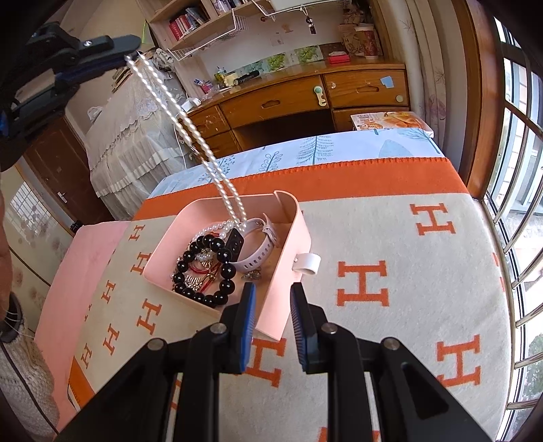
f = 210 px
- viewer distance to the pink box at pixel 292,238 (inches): 6.7
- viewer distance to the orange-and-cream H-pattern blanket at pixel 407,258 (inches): 6.4
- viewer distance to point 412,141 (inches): 10.2
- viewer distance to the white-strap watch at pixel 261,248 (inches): 7.7
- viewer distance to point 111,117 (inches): 42.1
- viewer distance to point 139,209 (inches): 18.3
